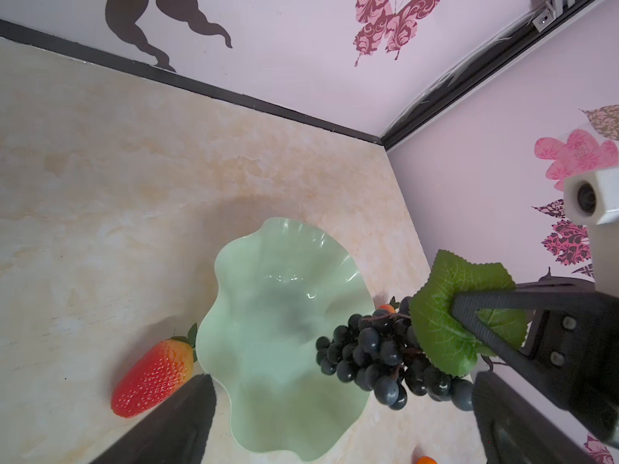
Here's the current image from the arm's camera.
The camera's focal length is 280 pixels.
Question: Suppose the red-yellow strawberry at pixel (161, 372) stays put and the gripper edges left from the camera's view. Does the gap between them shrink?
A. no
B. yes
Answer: B

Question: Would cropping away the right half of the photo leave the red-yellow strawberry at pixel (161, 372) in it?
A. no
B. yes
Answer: B

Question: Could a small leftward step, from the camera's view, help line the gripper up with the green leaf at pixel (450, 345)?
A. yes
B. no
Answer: B

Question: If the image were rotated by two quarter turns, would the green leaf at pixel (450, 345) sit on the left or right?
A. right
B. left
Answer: B

